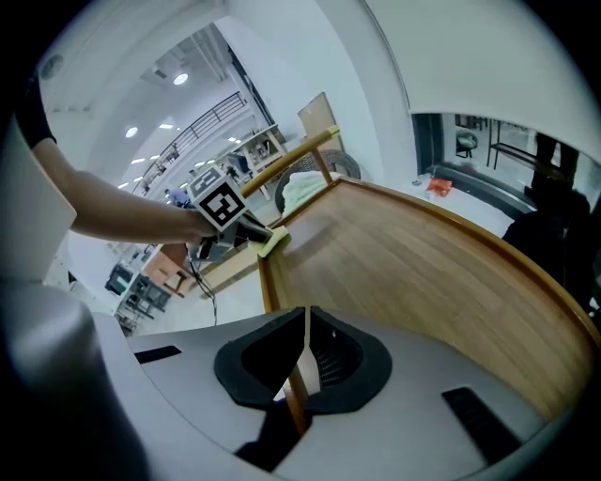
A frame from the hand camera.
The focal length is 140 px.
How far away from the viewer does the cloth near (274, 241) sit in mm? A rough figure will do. Approx. 322 mm.
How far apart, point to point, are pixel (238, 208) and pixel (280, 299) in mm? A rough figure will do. Approx. 160 mm.
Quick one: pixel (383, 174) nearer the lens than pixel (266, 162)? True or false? True.
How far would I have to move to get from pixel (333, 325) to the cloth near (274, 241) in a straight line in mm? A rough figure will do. Approx. 267 mm.
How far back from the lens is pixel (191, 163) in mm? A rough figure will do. Approx. 4481 mm.
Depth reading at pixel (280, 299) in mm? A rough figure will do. Approx. 215 mm.
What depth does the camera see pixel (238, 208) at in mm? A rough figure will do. Approx. 209 mm.
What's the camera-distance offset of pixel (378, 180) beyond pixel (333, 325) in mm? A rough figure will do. Approx. 591 mm.
